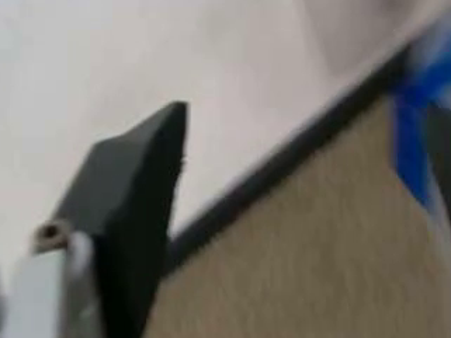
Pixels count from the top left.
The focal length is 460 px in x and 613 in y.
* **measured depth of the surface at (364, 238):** 54.5 centimeters.
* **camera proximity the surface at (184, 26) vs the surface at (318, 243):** The surface at (184, 26).
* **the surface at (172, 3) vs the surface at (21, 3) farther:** The surface at (172, 3).
